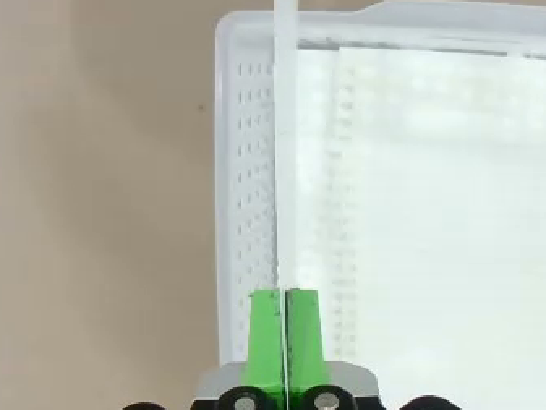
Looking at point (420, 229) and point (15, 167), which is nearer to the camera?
point (420, 229)

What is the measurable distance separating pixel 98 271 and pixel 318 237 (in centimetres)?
14.8

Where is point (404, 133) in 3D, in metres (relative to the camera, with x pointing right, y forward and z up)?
(0.064, 0.283, 0.035)

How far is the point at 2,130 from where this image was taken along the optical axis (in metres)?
0.358

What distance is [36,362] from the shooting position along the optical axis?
39.6 cm

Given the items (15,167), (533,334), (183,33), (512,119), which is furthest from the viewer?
(15,167)

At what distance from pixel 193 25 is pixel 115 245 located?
14.0 cm

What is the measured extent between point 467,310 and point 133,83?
0.223m

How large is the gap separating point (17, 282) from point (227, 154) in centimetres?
22.4

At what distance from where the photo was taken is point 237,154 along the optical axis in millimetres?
257

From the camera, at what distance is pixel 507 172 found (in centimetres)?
27.5

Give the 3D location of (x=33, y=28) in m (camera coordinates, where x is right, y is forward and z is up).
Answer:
(-0.151, 0.336, 0.108)

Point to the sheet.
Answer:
(284, 34)

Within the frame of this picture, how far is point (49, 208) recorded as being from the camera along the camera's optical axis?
1.185ft

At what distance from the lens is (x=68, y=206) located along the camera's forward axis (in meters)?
0.357

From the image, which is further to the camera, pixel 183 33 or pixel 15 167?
pixel 15 167

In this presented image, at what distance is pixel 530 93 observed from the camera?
0.865ft

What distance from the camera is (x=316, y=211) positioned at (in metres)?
0.305
